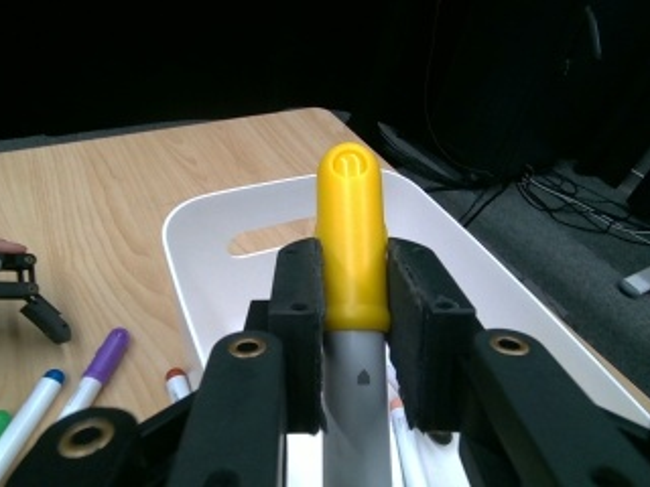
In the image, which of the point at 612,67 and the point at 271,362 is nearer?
the point at 271,362

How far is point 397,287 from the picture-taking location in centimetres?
9.2

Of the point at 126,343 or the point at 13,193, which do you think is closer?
the point at 126,343

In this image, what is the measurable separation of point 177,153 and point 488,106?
1272mm

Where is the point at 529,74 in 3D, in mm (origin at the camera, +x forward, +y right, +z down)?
(1406, 646, -538)

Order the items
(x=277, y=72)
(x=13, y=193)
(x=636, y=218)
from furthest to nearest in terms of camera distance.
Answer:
1. (x=636, y=218)
2. (x=277, y=72)
3. (x=13, y=193)

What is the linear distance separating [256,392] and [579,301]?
160.7cm

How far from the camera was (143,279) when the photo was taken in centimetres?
40.0

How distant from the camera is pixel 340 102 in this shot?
61.19 inches

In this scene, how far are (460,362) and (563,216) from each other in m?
1.923

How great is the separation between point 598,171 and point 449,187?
795 millimetres

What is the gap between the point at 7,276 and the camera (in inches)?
14.78

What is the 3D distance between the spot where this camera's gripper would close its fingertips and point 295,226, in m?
0.377

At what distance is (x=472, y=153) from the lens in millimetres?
1641

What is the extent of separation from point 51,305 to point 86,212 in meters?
0.148

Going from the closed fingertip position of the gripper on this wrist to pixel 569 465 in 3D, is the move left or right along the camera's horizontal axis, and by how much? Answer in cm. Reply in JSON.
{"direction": "right", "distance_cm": 2.0}

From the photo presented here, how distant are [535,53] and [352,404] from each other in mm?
1557

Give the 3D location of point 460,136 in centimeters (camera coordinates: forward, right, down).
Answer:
(162.4, 49.3, -39.0)

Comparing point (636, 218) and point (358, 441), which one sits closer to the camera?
point (358, 441)

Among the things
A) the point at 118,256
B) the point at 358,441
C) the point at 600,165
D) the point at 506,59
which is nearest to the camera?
the point at 358,441

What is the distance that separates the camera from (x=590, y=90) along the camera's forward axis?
65.27 inches

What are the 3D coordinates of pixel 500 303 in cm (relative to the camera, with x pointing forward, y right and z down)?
(27.3, 10.8, 3.7)

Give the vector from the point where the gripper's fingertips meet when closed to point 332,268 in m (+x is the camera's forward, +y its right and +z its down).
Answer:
(-0.006, -0.005, 0.000)

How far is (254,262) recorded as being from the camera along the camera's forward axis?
329 millimetres

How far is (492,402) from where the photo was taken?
6.2cm

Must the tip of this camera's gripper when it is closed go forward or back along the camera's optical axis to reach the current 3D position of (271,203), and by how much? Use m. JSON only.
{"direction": "forward", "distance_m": 0.186}

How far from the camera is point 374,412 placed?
92mm
